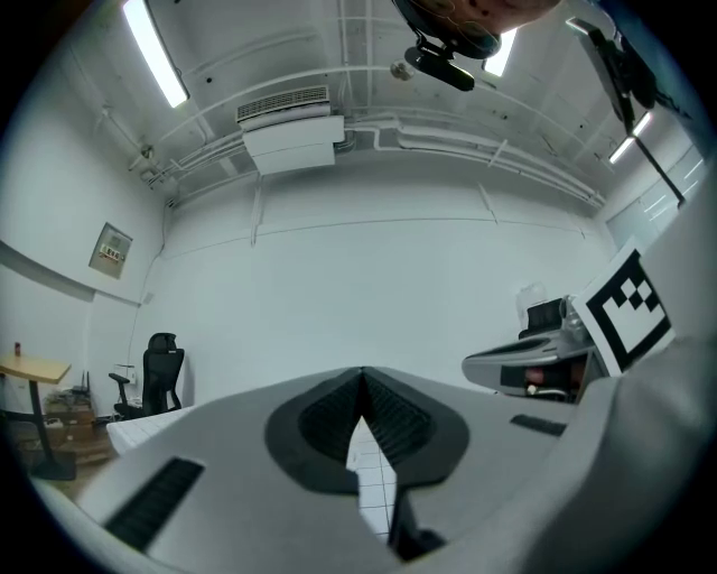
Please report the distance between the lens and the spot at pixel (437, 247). It's roughly 1.40 meters from the lens.
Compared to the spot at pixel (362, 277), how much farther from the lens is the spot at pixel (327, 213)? The gap is 0.24 meters.
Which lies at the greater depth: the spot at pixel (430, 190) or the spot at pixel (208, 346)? The spot at pixel (430, 190) is further away.
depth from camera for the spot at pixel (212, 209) Its depth is about 1.63 meters.
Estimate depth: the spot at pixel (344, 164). About 1.83 meters.
